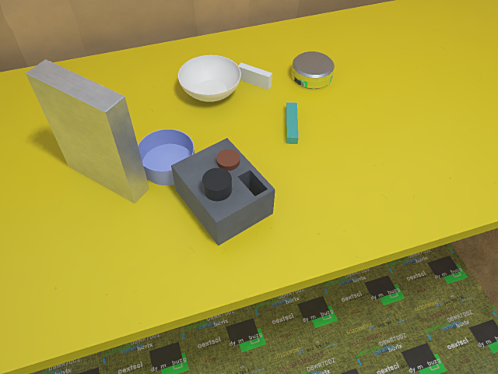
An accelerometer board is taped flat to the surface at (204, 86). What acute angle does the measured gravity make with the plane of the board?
89 degrees
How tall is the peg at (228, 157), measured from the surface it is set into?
10 mm
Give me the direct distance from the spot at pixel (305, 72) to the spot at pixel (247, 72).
115 mm
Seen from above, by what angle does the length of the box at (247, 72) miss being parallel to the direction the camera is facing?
62 degrees
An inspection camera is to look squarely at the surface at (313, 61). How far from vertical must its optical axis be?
0 degrees
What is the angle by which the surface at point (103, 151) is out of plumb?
0 degrees
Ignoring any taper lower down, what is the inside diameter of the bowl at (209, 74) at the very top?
118 mm
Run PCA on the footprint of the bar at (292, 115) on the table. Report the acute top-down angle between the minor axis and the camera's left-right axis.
2 degrees
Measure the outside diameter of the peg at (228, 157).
36 mm
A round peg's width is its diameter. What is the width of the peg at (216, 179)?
43 mm
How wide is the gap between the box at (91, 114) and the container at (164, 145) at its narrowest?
10 mm
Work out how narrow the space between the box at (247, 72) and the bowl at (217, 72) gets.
10 mm
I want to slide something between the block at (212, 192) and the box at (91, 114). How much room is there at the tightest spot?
44 mm
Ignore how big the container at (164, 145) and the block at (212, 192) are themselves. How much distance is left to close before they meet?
8 mm
